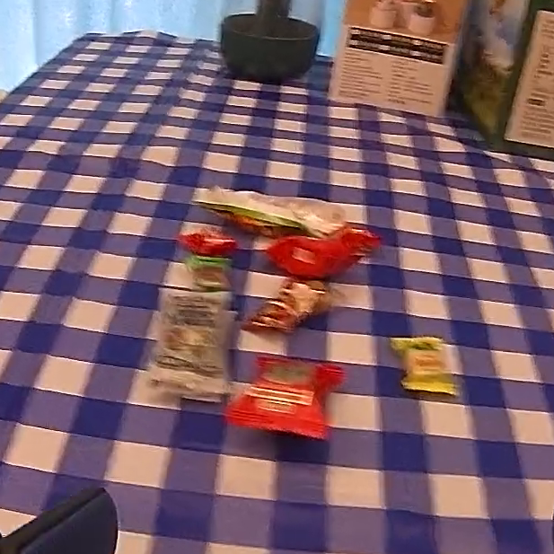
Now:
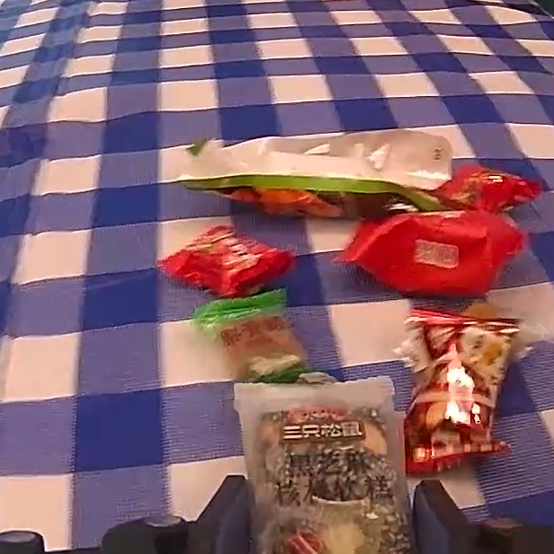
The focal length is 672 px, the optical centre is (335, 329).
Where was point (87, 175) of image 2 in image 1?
[156, 192]
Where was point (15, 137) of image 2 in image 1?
[121, 163]
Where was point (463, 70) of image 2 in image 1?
[388, 176]
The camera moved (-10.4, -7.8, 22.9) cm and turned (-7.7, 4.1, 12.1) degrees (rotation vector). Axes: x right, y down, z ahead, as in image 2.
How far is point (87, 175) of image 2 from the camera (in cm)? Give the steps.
In image 1: (156, 192)
Lens distortion: too large to triangulate
Depth ≈ 27.1 cm
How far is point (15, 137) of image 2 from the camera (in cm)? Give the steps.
In image 1: (121, 163)
Lens distortion: too large to triangulate
Depth ≈ 29.0 cm
